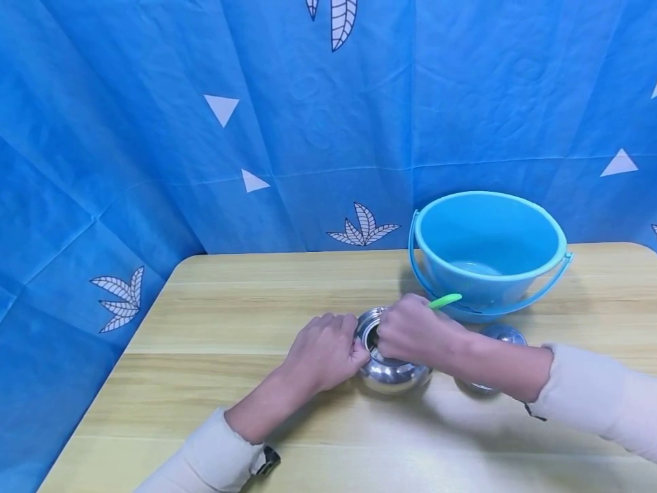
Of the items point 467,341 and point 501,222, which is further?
point 501,222

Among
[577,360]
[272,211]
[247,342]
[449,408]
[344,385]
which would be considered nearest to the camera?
[577,360]

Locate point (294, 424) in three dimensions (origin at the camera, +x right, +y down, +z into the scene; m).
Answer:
(-0.049, 0.285, 0.471)

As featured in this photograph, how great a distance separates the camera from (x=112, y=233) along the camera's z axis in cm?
63.0

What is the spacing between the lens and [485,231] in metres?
0.554

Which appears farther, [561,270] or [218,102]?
[218,102]

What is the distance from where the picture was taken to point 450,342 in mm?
308

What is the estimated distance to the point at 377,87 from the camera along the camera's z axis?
1.477 ft

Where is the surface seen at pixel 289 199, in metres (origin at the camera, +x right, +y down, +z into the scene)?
(-0.076, -0.100, 0.631)

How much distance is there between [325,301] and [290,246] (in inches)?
6.99

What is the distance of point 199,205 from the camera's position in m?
0.655

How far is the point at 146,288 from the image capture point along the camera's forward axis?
711mm

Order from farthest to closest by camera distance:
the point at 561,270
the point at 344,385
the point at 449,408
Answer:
the point at 344,385 → the point at 449,408 → the point at 561,270

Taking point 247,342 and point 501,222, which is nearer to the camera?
point 501,222

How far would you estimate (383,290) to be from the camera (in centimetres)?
62.1

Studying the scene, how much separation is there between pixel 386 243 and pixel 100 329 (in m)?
0.560

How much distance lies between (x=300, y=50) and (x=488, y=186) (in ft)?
1.248

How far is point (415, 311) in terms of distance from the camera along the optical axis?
34.0 cm

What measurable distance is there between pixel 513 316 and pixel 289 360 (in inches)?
15.18

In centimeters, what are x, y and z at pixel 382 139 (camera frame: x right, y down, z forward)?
(8.7, -19.0, 51.0)

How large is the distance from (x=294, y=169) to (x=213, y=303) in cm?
33.5

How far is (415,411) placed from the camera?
458mm

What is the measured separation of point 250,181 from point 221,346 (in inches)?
13.13
